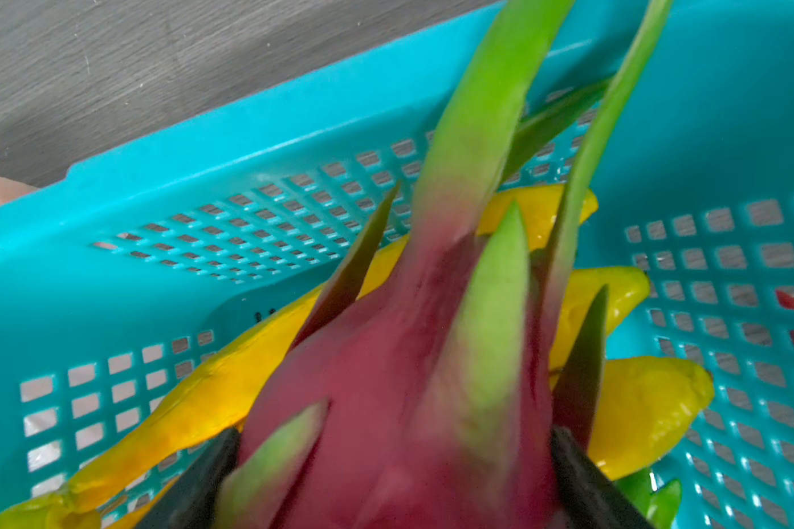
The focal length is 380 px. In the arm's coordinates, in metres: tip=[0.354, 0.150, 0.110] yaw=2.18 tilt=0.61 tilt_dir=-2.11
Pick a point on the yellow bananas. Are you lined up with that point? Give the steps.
Yellow bananas: pixel (222, 390)
Spot straight below the gripper: (442, 351)
Gap right in the picture: about -0.065 m
Gap up in the picture: about 0.001 m
Picture right, in the arm's axes = (cos(yaw), sin(yaw)) = (cos(2.18), sin(2.18)) = (-0.572, 0.820)
Picture up, in the arm's axes = (-sin(yaw), cos(yaw)) = (-0.820, -0.572)
Move = gap right * picture right + gap up * picture up = -0.065 * (-0.572, 0.820) + 0.001 * (-0.820, -0.572) = (0.036, -0.054) m
Target = tip + move = (0.354, 0.150) + (0.036, -0.054) = (0.390, 0.096) m
Length of the move = sqrt(0.036^2 + (-0.054)^2) = 0.065 m
Lined up (within 0.02 m)? 0.065 >= 0.02, so no
